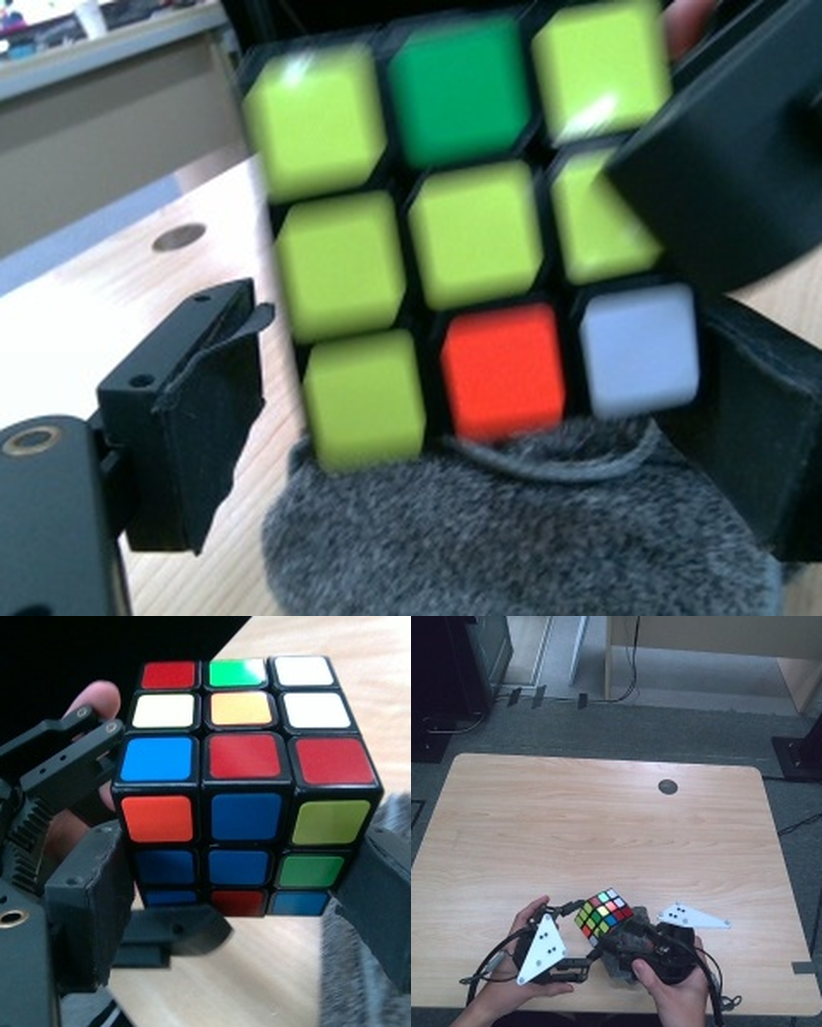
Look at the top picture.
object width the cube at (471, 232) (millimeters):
14
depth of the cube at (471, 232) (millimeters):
65
